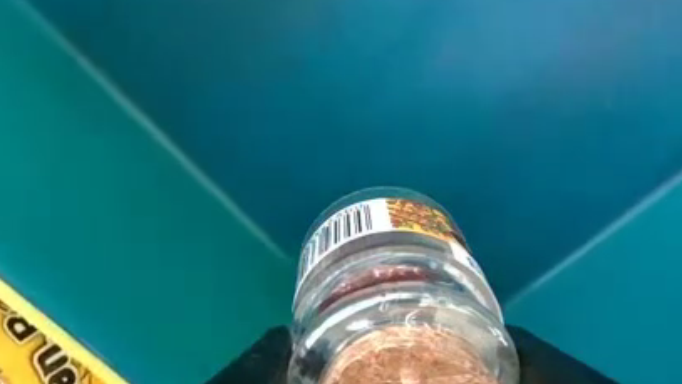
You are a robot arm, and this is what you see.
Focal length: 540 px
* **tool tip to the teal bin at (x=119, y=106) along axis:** 5 cm
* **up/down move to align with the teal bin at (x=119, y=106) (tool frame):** up by 4 cm
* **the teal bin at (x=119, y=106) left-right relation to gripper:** left
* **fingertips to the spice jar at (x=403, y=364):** 3 cm
